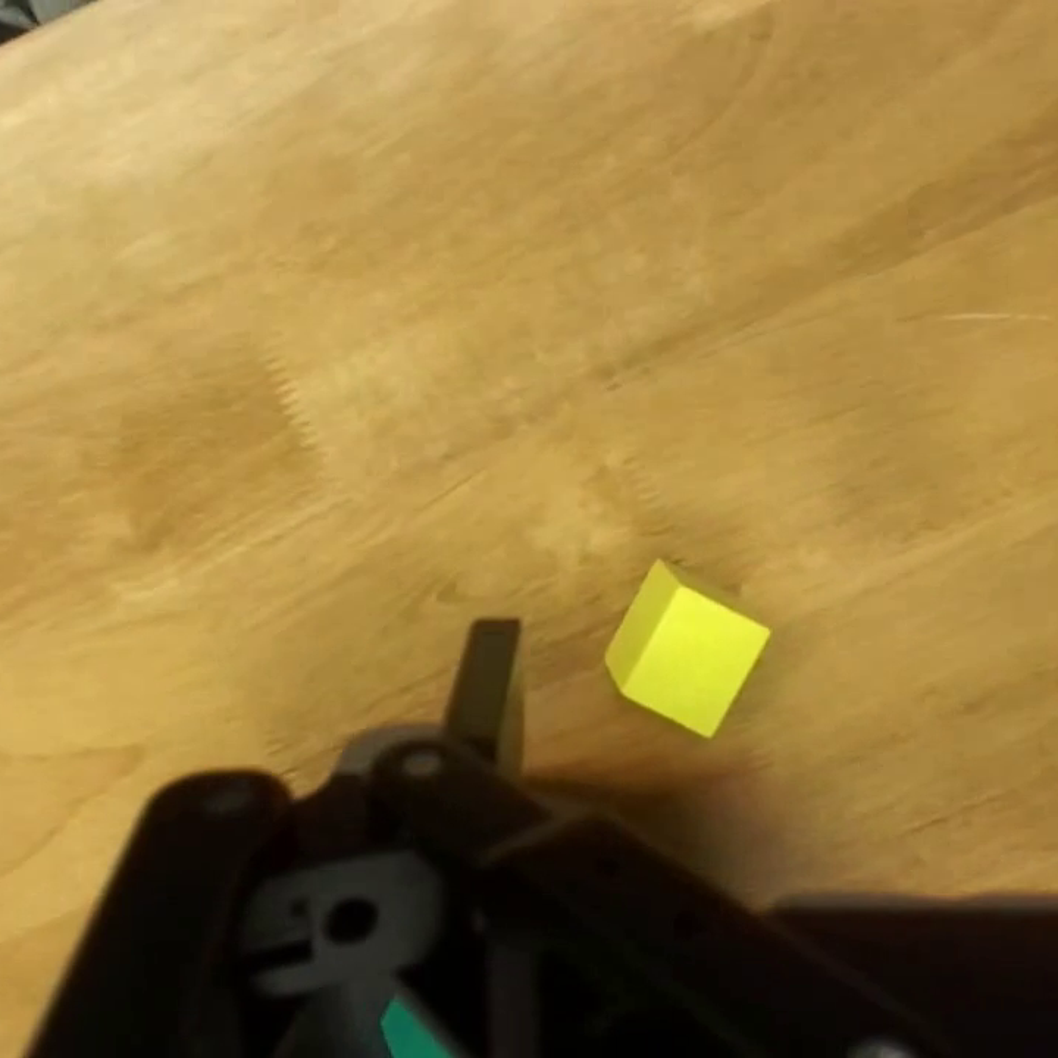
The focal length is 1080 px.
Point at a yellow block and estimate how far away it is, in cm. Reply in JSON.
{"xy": [694, 660], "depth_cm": 28.6}
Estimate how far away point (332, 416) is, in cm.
30.5
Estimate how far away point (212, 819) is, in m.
0.103
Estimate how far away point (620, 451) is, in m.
0.306
